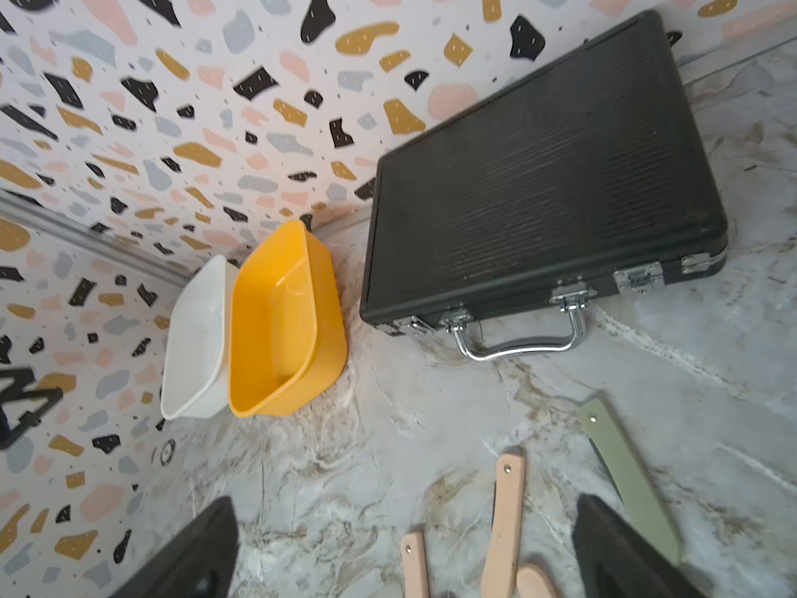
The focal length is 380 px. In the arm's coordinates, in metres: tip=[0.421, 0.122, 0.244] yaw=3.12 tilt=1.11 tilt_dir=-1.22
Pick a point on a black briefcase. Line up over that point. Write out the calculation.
Black briefcase: pixel (552, 200)
Going straight down, the gripper lands at: (613, 530)
Error right in the image ≈ 0.022 m, after correcting for the viewing angle (in raw pixels, the point is left of the landing spot)
Error up in the image ≈ 0.207 m
Image right, in the arm's axes = (cos(yaw), sin(yaw)) = (cos(3.12), sin(3.12)) = (-1.000, 0.022)
Image up, in the arm's axes = (-sin(yaw), cos(yaw)) = (-0.022, -1.000)
Move = error right · image right + error up · image up = 0.022 · (-1.000, 0.022) + 0.207 · (-0.022, -1.000) = (-0.027, -0.207) m
Goal = tip + move = (0.421, 0.122) + (-0.027, -0.207) = (0.394, -0.085) m
Length of the move = √((-0.027)² + (-0.207)²) = 0.209 m
Lined up before the move (within 0.02 m)? 0.209 ≥ 0.02, so no
